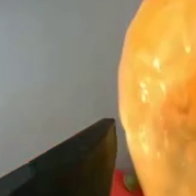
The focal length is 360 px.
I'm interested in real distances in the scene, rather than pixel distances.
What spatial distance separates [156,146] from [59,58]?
82mm

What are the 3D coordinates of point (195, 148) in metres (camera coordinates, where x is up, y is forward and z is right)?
(-0.017, 0.114, 0.032)

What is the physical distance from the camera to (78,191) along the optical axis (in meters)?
0.081

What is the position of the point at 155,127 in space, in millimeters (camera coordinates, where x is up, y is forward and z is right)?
(-10, 118, 20)

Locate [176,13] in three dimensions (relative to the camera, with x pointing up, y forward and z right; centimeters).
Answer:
(2.7, 11.1, 2.5)

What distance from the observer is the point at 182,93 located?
111mm

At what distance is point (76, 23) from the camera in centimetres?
17.7

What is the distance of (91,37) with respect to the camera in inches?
6.87

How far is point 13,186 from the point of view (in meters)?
0.071

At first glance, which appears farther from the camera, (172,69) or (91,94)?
(91,94)

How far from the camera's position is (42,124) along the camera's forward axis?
19.1 centimetres

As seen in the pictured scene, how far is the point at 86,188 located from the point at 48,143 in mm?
108

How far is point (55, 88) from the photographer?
0.186 m

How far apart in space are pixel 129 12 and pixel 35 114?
0.071 metres

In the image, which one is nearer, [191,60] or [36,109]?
[191,60]

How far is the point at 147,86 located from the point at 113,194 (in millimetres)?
48

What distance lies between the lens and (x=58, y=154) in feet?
0.278

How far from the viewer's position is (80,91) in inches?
7.11

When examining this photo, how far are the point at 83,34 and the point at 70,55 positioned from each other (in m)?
0.012
